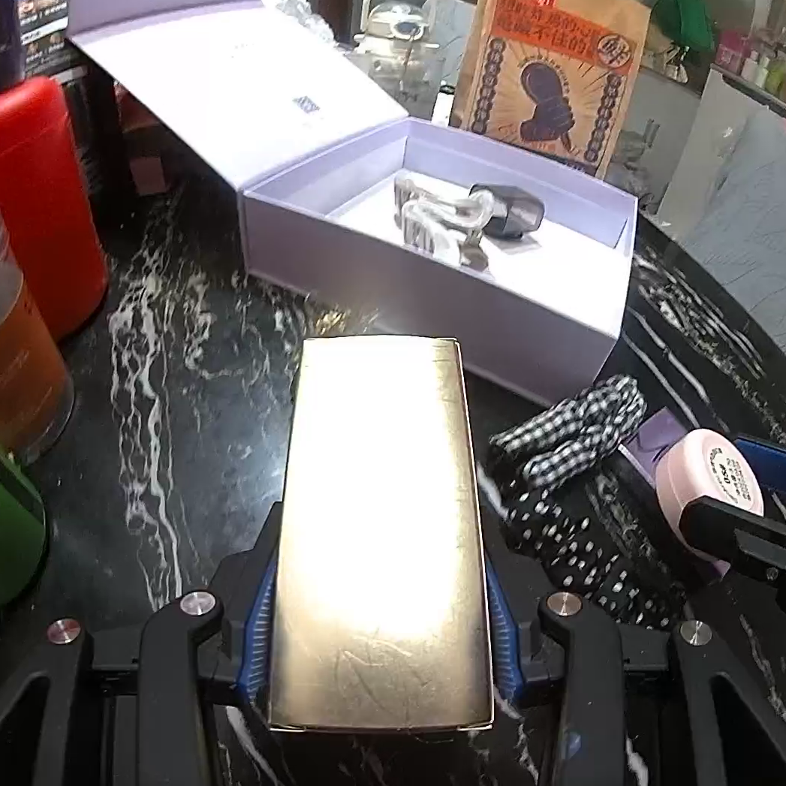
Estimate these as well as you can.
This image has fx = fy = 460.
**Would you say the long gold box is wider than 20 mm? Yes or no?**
Yes

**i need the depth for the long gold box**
95 mm.

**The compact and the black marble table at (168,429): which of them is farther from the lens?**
Looks like the black marble table.

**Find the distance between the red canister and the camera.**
Maybe 161 mm.

